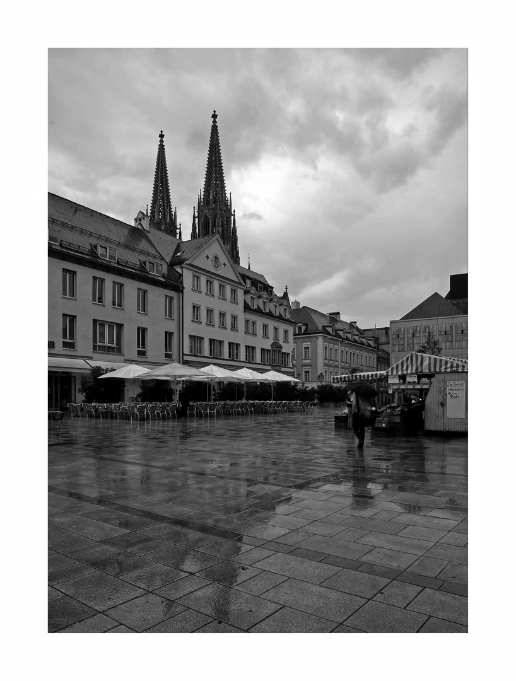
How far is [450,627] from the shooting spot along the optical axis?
11.3 ft

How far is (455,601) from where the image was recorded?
385 cm

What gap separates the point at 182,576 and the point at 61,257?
3188 cm

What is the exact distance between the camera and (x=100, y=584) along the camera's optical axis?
13.9ft

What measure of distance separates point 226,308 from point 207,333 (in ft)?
15.1

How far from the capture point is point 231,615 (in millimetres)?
3605

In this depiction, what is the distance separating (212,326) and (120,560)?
44097 millimetres

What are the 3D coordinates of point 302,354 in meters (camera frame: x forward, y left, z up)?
(76.75, -6.59, -2.10)

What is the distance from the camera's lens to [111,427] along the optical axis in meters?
21.0

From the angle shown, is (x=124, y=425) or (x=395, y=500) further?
(x=124, y=425)

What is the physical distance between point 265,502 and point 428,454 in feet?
20.4

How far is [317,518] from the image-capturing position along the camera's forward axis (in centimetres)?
626

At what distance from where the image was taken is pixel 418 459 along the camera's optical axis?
1130 cm

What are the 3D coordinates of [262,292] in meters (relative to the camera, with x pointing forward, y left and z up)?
(59.94, -0.47, 5.51)

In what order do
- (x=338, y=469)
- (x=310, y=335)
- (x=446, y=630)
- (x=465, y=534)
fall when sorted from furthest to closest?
1. (x=310, y=335)
2. (x=338, y=469)
3. (x=465, y=534)
4. (x=446, y=630)

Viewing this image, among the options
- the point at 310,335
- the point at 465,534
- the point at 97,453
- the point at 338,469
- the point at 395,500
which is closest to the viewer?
the point at 465,534

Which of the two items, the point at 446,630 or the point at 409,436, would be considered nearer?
the point at 446,630

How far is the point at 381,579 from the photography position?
4281 mm

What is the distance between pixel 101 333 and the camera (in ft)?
119

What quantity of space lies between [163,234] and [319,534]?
46.2 meters

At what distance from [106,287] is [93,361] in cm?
562

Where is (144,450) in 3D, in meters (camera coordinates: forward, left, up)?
(13.30, 2.91, -2.83)

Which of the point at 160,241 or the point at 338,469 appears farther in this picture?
the point at 160,241
